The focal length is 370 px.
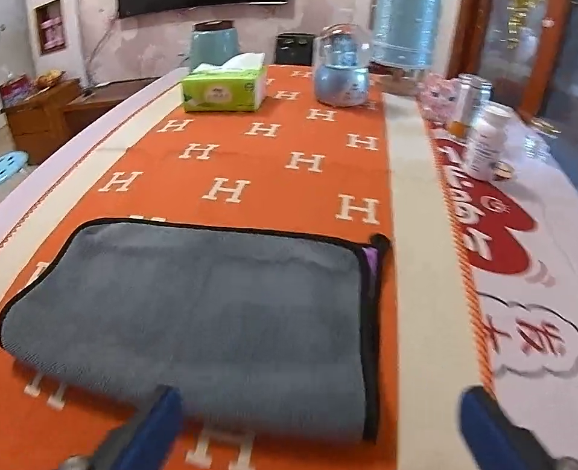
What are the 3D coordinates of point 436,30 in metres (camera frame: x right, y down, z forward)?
(0.291, -0.438, 0.643)

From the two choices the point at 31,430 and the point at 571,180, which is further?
the point at 571,180

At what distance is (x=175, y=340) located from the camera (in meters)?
0.242

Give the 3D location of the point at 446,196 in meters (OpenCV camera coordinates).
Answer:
(0.190, -0.052, 0.421)

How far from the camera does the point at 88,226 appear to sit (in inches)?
13.45

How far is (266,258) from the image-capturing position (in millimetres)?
316

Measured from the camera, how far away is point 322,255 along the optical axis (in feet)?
1.038

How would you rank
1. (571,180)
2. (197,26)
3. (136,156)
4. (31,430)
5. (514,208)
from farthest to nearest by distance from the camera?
1. (197,26)
2. (571,180)
3. (136,156)
4. (514,208)
5. (31,430)

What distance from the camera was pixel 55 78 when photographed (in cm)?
198.5

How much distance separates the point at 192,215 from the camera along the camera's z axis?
1.247 feet

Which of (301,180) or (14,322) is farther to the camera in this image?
(301,180)

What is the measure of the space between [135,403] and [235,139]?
15.73 inches

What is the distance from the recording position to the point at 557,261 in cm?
33.9

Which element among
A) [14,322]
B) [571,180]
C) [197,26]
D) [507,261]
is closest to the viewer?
[14,322]

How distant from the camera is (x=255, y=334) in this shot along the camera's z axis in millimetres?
248

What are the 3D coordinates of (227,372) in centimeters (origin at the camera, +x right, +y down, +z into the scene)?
(-4.0, 8.6, 22.0)

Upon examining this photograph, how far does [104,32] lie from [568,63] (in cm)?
256.9

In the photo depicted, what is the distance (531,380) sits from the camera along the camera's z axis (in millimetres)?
227

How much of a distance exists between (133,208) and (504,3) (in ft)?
4.317

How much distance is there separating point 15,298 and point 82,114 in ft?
7.417

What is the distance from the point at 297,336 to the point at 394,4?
2.196 ft

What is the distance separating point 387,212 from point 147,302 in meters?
0.257

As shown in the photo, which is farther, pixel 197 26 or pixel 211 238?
pixel 197 26
